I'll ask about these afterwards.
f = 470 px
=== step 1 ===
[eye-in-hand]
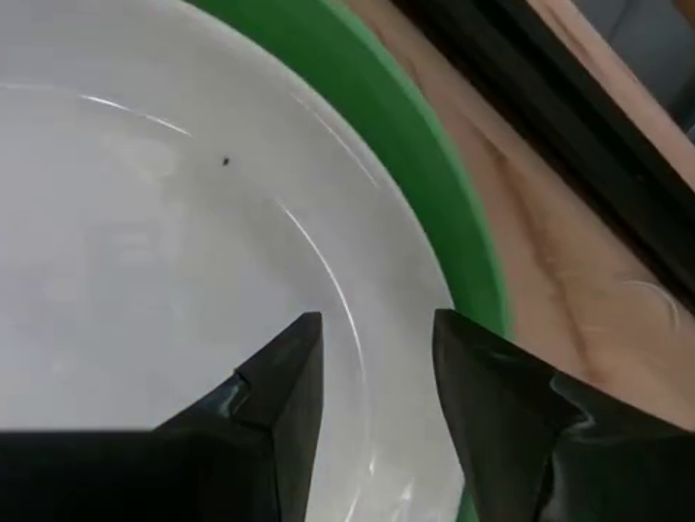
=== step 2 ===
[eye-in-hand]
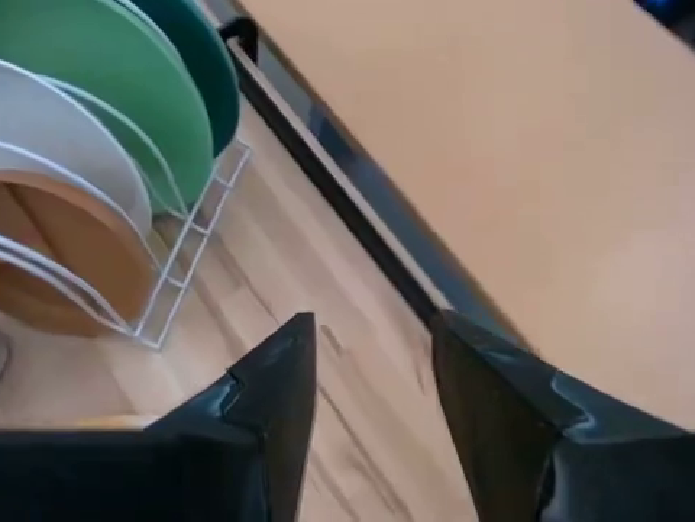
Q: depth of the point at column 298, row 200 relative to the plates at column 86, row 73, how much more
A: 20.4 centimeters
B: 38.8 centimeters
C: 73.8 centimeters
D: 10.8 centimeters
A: A
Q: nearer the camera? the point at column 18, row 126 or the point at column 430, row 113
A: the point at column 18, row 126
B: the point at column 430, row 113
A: A
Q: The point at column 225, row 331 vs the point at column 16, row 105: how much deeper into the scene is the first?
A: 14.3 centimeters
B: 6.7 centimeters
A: A
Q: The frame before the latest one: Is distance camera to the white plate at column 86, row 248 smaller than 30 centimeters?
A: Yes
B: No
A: A
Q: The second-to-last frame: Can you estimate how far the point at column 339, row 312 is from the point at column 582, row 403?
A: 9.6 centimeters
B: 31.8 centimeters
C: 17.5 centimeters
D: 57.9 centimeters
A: A
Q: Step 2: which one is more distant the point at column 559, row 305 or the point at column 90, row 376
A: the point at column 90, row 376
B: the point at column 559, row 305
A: B
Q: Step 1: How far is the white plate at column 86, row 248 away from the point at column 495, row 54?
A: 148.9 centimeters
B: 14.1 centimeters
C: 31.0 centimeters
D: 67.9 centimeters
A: B
